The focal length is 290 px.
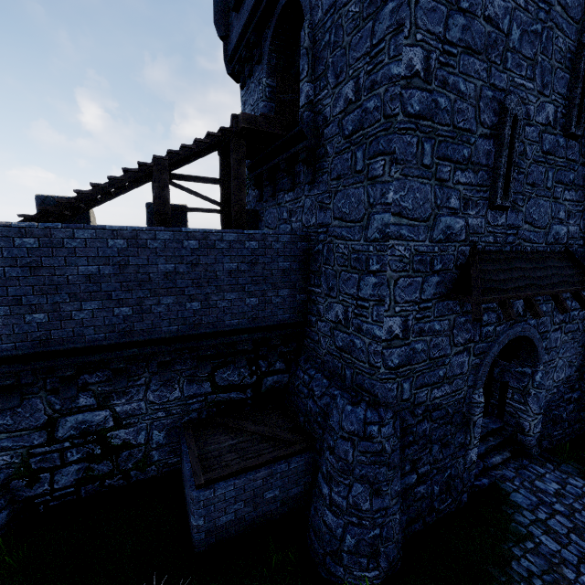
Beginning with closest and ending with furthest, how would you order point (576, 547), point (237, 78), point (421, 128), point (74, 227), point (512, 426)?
point (421, 128) < point (74, 227) < point (576, 547) < point (512, 426) < point (237, 78)

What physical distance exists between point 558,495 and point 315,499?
6.65m

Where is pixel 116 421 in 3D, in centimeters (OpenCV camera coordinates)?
(-439, 323, 730)

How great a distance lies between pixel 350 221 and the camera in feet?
21.8

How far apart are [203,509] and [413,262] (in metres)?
6.72

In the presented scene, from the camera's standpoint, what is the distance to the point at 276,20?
9297mm

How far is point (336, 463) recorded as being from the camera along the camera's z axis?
6129 mm

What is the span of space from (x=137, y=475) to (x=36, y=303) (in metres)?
5.10

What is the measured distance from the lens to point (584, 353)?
10.6 m

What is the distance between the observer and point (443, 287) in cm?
655

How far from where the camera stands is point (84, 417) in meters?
6.98

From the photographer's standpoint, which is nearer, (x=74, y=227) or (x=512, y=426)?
(x=74, y=227)

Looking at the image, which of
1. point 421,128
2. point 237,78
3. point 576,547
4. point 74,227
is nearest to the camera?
point 421,128

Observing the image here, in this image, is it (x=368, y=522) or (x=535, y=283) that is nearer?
(x=368, y=522)

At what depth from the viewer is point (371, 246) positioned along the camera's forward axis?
6.07 metres

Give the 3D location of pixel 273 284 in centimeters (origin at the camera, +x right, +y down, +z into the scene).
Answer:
(-52, -21, 807)

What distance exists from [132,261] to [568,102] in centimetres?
1153

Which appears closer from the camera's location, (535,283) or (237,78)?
(535,283)

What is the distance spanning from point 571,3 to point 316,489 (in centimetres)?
1291

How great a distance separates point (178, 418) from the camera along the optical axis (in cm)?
799

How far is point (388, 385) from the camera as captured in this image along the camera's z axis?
630 centimetres

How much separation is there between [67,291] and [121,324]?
1.22 m

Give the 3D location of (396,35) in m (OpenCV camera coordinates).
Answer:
(1.86, -4.63, 5.26)
